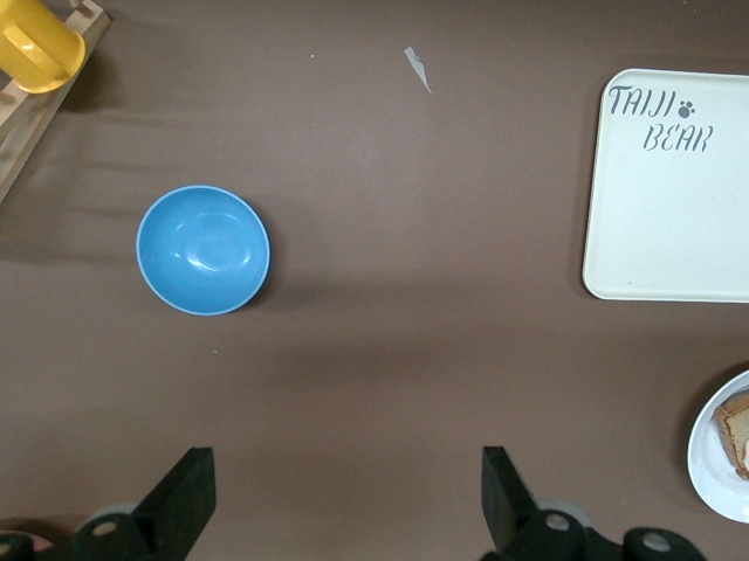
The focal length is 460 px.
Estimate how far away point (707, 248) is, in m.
0.55
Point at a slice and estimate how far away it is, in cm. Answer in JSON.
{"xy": [732, 415], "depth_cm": 55.2}
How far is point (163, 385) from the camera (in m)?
0.54
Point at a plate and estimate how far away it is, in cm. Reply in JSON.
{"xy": [670, 195], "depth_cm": 53.8}
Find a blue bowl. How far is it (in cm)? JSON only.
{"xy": [201, 244], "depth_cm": 50.4}
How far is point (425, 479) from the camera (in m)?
0.58
